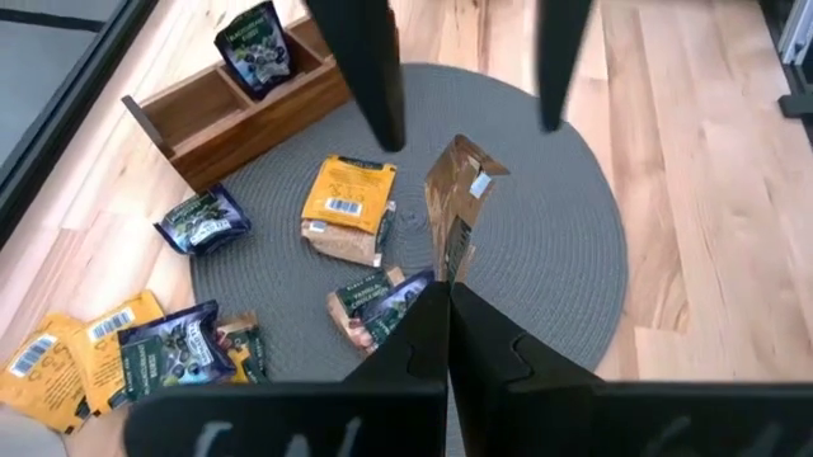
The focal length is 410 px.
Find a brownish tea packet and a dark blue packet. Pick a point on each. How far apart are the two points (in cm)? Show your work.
Brownish tea packet: at (454, 208), depth ≈ 11.7 cm
Dark blue packet: at (198, 218), depth ≈ 33.9 cm
Gap in the image plane ≈ 18.7 cm
Depth gap = 33.9 − 11.7 = 22.2 cm
Total distance = √(gap in the image plane² + depth gap²) = √(18.7² + 22.2²) = 29.0 cm
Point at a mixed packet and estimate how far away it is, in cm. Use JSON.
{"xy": [375, 302], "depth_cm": 31.8}
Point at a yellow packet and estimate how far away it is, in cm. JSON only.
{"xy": [352, 202], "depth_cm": 35.3}
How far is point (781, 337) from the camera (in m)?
0.321
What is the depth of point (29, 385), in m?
0.287
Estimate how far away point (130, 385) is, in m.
0.283
